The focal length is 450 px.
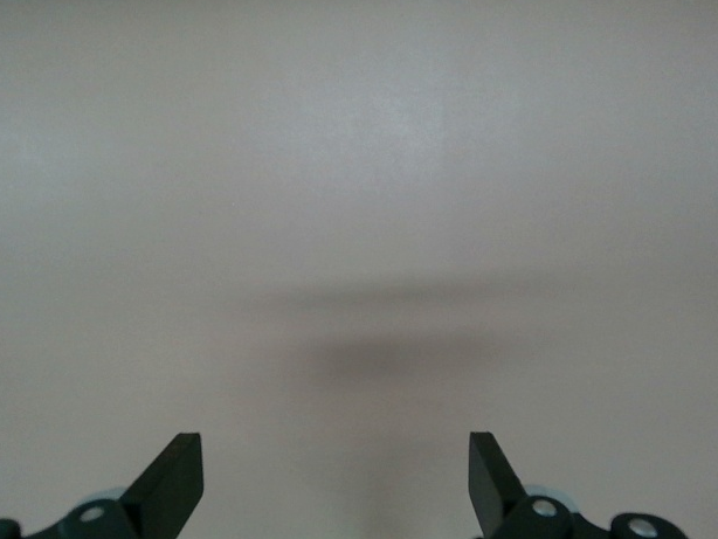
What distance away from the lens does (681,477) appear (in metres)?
0.584

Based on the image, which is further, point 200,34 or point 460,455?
point 460,455

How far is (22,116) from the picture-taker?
58.1 centimetres

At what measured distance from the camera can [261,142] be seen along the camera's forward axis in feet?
1.833

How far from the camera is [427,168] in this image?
546 millimetres

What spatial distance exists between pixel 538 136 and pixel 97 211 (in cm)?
56.3

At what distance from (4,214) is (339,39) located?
0.498m

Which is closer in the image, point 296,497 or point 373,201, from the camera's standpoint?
point 373,201

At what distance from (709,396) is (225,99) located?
711 millimetres

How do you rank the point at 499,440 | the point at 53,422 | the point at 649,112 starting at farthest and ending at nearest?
the point at 53,422 > the point at 499,440 > the point at 649,112

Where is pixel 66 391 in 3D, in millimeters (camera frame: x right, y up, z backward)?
(-416, -173, -645)

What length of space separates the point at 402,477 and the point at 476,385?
16.7cm

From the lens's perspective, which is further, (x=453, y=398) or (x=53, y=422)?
(x=53, y=422)

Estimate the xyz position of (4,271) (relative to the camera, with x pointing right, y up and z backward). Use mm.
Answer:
(-484, -3, -621)

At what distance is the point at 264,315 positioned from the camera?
0.600m

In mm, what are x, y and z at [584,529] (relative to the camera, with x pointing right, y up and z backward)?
(52, -60, -102)

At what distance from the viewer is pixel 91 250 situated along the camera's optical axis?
0.606 meters

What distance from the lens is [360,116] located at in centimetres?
54.2

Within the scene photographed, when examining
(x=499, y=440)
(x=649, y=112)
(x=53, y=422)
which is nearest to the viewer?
(x=649, y=112)

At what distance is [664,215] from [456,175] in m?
0.252

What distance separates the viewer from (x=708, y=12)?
49.0 cm

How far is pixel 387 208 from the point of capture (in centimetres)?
56.0

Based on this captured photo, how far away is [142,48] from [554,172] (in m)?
0.521
